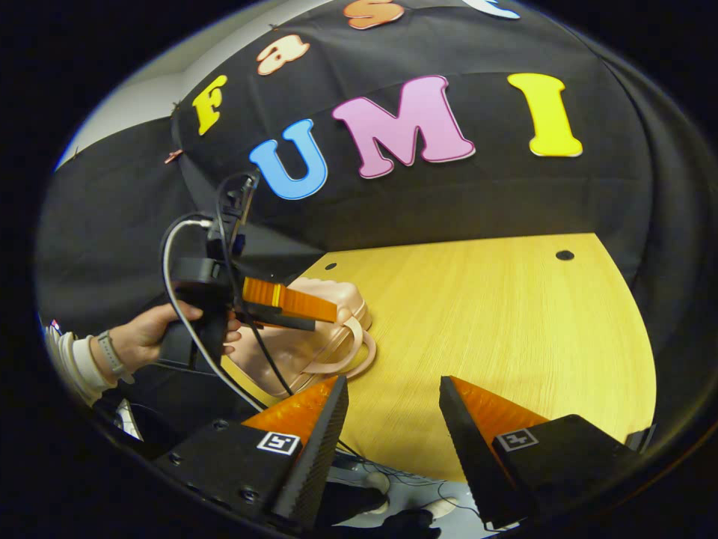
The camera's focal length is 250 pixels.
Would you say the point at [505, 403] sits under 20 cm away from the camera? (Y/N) Y
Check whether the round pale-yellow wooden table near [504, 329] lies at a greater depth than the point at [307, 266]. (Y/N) N
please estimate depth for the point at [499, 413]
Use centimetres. About 8.2 cm from the camera.
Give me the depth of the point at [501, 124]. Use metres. Roughly 0.437 m.
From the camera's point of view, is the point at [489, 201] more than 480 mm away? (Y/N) Y
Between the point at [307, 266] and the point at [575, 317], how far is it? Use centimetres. That's roughly 111.0 cm.
